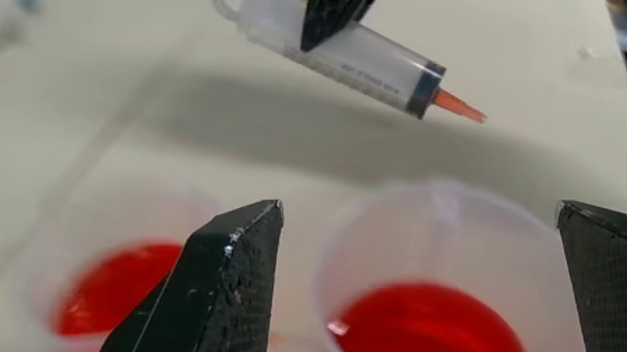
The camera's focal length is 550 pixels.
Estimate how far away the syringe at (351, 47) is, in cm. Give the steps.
True size ≈ 3.5 cm
Edge pixels: (336, 80), (361, 27)
Apparent size = √((361 − 336)² + (80 − 27)²) = 59 px
Depth = focal length × true size ÷ apparent size = 550 × 3.5 ÷ 59 = 32.6 cm
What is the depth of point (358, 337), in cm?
23.1
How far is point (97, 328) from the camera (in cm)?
22.3
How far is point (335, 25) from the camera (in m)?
0.31
